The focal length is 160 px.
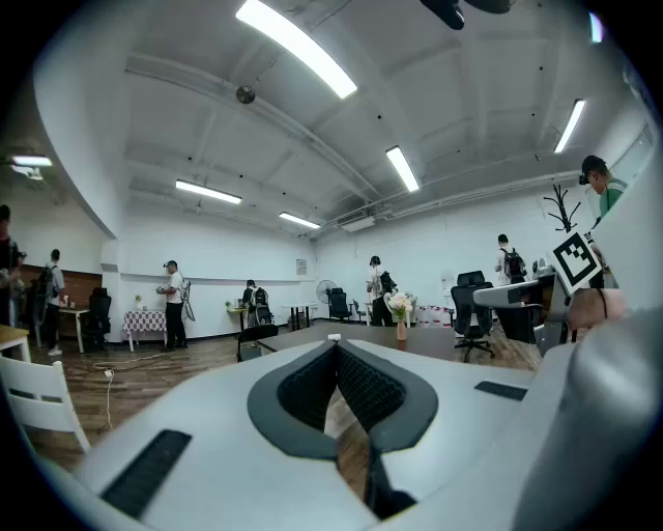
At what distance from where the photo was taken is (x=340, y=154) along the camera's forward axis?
2.520m

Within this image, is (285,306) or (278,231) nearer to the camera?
(285,306)

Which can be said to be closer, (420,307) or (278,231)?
(420,307)

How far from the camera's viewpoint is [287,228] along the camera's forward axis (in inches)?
179.12

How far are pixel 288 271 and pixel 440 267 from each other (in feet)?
13.382

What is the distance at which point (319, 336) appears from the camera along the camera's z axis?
1097 mm

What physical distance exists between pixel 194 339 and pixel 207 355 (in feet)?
3.400

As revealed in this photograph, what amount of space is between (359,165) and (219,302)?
14.220 ft

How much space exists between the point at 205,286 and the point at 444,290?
5.319 metres

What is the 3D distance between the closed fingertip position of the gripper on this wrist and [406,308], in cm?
81.4

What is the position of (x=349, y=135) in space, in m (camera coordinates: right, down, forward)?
(0.271, -2.078, 2.122)

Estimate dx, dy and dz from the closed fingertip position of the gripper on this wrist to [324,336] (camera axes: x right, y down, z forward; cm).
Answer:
(-6.8, 48.5, 98.0)

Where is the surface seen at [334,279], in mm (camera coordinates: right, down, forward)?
(38, 514, 4959)

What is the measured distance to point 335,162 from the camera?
104.17 inches

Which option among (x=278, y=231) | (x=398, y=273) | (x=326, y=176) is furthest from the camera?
(x=278, y=231)

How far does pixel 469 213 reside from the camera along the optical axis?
8.987 feet

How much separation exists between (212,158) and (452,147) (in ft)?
14.494

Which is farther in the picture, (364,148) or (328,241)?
(328,241)

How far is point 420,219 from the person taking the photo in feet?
11.455

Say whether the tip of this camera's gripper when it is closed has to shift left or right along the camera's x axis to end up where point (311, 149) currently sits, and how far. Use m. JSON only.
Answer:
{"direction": "left", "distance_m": 0.362}

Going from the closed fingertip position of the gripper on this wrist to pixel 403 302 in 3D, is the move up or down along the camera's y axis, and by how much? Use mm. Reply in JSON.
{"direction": "down", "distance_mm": 159}

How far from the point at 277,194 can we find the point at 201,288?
2759 mm

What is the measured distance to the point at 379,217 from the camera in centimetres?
366.6

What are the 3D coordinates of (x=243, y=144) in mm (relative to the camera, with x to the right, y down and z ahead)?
(-1410, -1885, 1937)

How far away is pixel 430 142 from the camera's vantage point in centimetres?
217.8

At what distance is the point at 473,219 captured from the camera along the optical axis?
2.676m

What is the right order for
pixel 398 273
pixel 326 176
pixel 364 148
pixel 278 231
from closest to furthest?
pixel 364 148 → pixel 326 176 → pixel 398 273 → pixel 278 231
